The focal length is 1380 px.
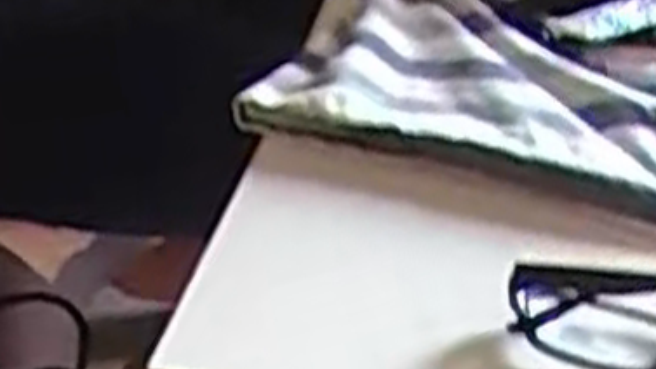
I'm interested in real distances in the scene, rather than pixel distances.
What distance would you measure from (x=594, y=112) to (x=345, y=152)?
11.7 cm

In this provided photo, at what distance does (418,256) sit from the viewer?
0.56 m

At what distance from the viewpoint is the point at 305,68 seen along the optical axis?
64.0cm

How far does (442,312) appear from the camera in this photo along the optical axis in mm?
568

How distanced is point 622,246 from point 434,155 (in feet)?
0.29

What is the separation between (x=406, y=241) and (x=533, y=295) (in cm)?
8.4

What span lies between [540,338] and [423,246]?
0.09m

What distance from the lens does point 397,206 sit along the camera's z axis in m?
0.57

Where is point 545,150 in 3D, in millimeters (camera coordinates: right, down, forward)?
(93, -14, 599)

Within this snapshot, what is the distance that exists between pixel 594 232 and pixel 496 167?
0.05 meters

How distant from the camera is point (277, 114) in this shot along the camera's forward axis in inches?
24.27

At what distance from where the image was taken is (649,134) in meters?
0.62

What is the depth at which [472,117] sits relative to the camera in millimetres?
614

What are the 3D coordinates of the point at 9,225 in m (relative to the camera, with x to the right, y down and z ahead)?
(-0.210, 0.027, 0.906)

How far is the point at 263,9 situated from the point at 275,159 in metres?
0.36

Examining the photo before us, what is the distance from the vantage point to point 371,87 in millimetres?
618

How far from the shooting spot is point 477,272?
554mm

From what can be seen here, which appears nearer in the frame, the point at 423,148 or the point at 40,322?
the point at 423,148

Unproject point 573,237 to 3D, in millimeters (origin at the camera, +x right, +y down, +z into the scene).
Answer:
(99, 21, 558)
